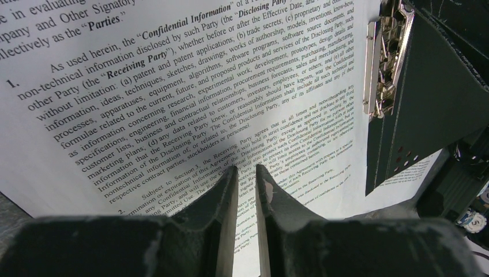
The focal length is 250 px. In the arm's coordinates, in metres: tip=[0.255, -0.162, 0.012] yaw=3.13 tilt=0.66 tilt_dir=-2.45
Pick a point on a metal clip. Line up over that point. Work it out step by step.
Metal clip: at (389, 31)
Where the gripper would land: (241, 166)
Error right in the picture ~ 0.110 m
Error up in the picture ~ 0.073 m
Picture right, in the arm's axes = (cos(yaw), sin(yaw)) = (cos(3.13), sin(3.13)) = (-1.000, 0.012)
Picture up, in the arm's axes = (-sin(yaw), cos(yaw)) = (-0.012, -1.000)
Move = error right * picture right + error up * picture up = 0.110 * (-1.000, 0.012) + 0.073 * (-0.012, -1.000) = (-0.111, -0.072) m
New position = tip + move = (0.255, -0.162) + (-0.111, -0.072) = (0.144, -0.234) m
Length of the move = sqrt((-0.111)**2 + (-0.072)**2) = 0.132 m
Lined up already (within 0.02 m)? 0.132 >= 0.02, so no
